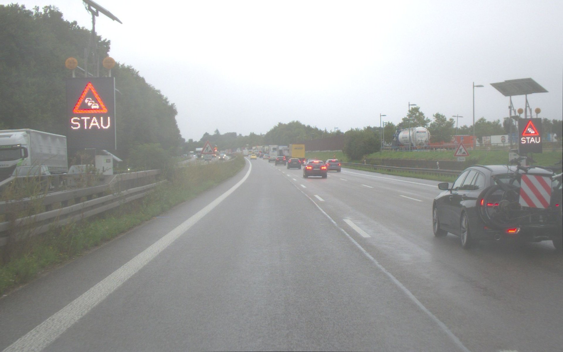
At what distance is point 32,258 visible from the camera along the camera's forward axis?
1335cm

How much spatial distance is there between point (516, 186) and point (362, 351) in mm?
7334

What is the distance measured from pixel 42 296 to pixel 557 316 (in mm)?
5625

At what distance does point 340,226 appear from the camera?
2371 centimetres

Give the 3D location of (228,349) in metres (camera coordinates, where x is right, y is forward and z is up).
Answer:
(-0.42, 8.22, -1.44)

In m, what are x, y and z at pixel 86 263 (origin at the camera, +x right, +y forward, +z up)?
(-2.91, 15.13, -1.37)

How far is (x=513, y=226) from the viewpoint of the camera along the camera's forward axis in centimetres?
1472

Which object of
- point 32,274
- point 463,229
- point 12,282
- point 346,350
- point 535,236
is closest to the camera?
point 346,350

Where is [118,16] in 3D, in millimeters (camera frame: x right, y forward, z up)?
(-4691, 29285, 4505)

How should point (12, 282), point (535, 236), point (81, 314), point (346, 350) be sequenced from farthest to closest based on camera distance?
point (535, 236) → point (12, 282) → point (81, 314) → point (346, 350)

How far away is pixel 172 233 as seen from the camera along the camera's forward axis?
2115 centimetres

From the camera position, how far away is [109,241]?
58.5 feet

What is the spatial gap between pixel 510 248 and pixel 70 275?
6.54m

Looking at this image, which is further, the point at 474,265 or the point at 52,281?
the point at 474,265

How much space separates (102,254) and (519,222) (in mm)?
6753

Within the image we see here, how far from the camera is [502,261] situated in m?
15.1

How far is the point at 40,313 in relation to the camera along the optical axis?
10150 millimetres

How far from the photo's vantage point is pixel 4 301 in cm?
1104

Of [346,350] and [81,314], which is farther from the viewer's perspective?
[81,314]

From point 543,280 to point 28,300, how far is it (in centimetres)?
738

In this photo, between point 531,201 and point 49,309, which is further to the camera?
point 531,201

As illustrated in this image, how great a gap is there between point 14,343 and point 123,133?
2055 centimetres

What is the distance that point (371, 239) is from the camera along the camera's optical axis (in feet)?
65.0
